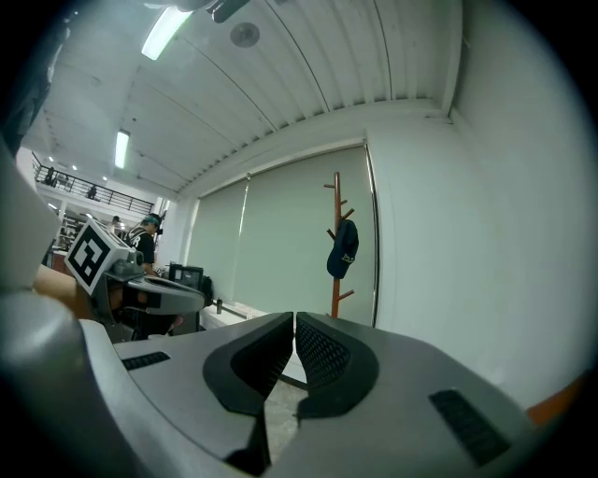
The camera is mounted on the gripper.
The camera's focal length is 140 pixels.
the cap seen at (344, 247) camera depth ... 62 cm
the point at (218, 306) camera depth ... 190 cm
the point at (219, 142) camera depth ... 175 cm
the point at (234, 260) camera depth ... 192 cm
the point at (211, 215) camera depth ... 236 cm
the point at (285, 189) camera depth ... 161 cm
